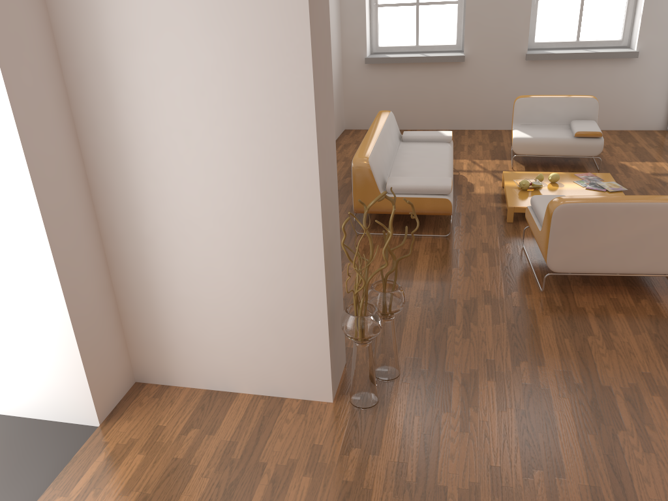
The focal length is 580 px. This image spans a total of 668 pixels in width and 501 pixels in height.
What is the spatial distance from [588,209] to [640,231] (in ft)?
1.19

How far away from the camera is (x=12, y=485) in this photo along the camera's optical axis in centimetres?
332

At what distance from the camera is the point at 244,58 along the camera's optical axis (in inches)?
91.2

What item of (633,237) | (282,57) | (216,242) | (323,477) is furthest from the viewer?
(633,237)

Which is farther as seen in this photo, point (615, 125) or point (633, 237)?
point (615, 125)

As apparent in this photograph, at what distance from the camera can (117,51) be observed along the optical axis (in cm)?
242

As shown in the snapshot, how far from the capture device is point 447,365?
3207 mm

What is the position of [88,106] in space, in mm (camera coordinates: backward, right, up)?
(-2555, -1085, 635)

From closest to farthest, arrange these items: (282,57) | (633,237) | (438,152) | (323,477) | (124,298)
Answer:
(282,57), (323,477), (124,298), (633,237), (438,152)

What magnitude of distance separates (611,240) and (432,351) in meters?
1.37

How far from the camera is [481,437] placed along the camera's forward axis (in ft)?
8.85

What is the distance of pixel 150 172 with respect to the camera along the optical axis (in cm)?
263

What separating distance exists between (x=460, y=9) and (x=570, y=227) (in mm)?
5165

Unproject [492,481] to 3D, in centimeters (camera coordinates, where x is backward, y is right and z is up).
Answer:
(-246, 67, -98)

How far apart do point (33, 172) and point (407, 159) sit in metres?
3.82

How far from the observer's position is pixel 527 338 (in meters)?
3.40

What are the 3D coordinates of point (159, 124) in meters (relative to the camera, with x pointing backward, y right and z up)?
(-2.52, -0.76, 0.55)

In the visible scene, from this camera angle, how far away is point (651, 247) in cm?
362

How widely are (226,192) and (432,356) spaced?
152 cm

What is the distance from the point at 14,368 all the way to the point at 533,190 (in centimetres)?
431

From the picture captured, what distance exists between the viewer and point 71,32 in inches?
95.5

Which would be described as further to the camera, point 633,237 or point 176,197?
point 633,237

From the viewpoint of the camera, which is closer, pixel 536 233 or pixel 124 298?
pixel 124 298
